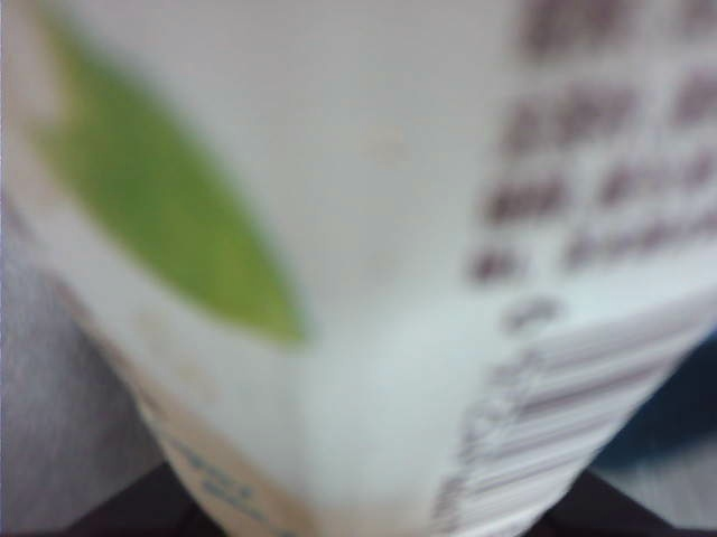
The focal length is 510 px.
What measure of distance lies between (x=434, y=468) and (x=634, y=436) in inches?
6.51

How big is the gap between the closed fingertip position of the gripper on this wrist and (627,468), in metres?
0.120

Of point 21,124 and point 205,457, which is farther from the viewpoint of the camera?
point 205,457

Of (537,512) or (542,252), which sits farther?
(537,512)

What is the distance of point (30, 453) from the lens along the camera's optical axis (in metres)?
0.159

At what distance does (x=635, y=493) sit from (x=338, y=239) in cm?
19.5

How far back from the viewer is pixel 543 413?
0.170 ft

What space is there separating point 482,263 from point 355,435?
0.021 meters

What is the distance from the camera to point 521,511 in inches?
2.93

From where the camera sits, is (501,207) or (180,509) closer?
(501,207)

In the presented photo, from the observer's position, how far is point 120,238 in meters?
0.047

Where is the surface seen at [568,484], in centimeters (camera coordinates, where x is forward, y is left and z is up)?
(7.7, -3.0, -3.2)

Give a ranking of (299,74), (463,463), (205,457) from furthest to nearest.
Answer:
(205,457), (463,463), (299,74)

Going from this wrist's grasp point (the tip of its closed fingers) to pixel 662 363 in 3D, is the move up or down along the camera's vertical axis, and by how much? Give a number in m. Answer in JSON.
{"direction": "up", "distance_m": 0.019}

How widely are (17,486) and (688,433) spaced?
0.768 feet

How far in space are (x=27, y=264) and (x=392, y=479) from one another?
0.189 meters

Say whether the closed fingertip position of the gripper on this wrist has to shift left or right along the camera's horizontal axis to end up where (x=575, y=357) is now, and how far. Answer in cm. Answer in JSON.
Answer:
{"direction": "right", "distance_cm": 1.7}

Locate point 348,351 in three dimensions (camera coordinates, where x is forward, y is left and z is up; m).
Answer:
(0.043, 0.002, -0.007)

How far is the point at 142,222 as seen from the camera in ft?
0.144

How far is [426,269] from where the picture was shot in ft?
0.129

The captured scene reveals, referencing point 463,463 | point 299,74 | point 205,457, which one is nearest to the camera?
point 299,74

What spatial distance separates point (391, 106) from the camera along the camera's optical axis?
3.7 centimetres

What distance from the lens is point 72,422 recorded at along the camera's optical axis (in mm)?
166

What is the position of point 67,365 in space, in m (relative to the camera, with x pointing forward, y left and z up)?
(0.174, 0.102, -0.033)

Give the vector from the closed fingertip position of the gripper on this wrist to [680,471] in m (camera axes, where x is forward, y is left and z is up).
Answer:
(0.069, -0.117, -0.047)

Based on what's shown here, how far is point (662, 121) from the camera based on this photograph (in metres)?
0.039

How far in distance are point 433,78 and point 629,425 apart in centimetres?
19.8
